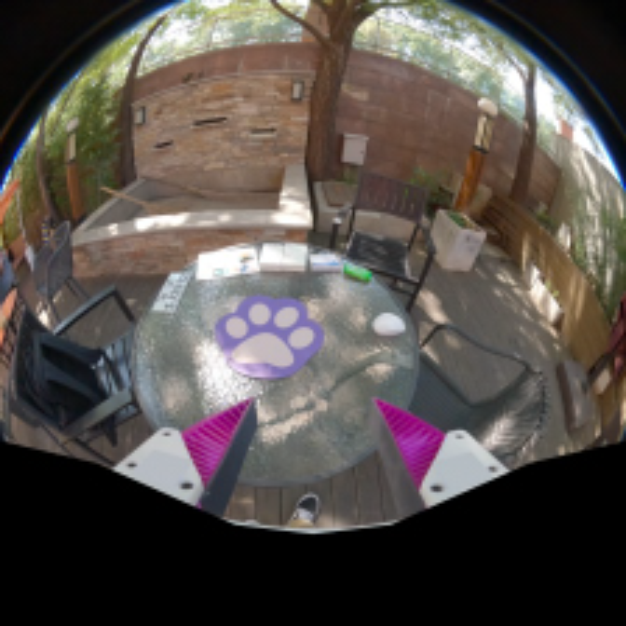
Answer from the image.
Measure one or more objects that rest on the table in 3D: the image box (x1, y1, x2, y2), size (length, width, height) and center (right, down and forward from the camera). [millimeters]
1. white computer mouse: [372, 313, 405, 335], [94, 52, 33], [207, 36, 644] mm

